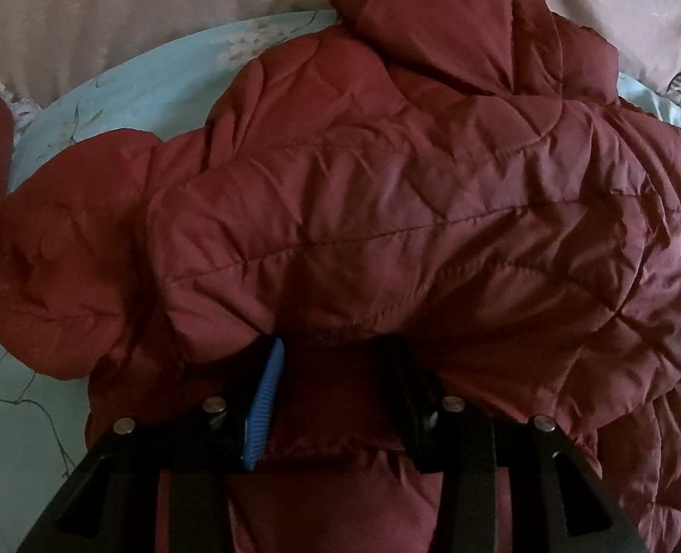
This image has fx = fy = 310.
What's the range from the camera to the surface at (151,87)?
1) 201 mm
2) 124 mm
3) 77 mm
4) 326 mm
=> 1) 201 mm
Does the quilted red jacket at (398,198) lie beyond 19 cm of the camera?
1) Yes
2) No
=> 2) No
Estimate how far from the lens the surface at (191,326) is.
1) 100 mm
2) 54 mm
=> 1) 100 mm
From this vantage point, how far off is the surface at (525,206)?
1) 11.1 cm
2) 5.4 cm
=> 1) 11.1 cm
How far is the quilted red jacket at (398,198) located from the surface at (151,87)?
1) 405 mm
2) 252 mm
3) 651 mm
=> 2) 252 mm
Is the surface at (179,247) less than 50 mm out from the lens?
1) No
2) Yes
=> 1) No
